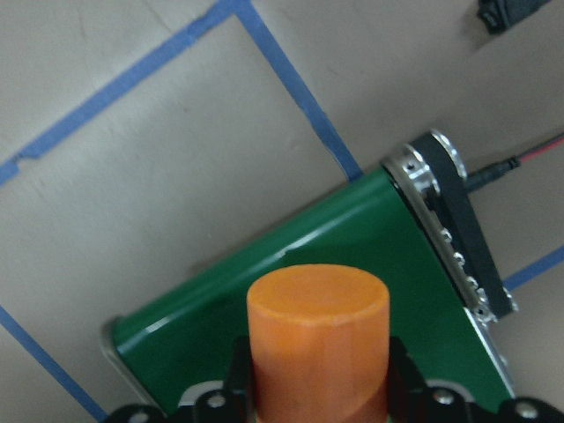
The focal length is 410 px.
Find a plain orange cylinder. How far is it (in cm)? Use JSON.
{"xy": [320, 316], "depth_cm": 12.1}
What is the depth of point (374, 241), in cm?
18.3
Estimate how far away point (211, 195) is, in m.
0.246
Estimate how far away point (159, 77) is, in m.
0.230
